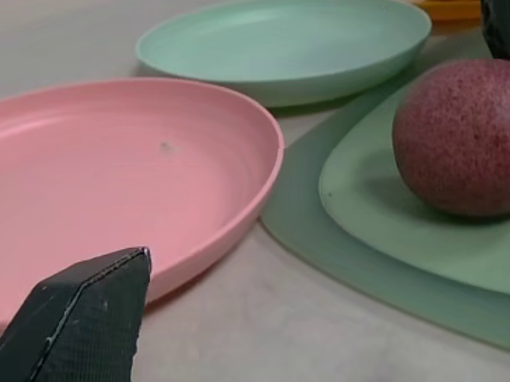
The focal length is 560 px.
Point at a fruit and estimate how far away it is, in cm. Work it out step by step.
Pixel: (482, 125)
Edge pixels: (481, 59), (481, 216)
Size in pixels = 216 - 59 = 157 px
Real size ~ 5.4 cm
Depth = focal length * real size / size in pixels = 560 * 5.4 / 157 = 19.3 cm
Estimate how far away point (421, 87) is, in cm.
19.5
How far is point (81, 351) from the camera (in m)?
0.072
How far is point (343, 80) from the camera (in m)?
0.293
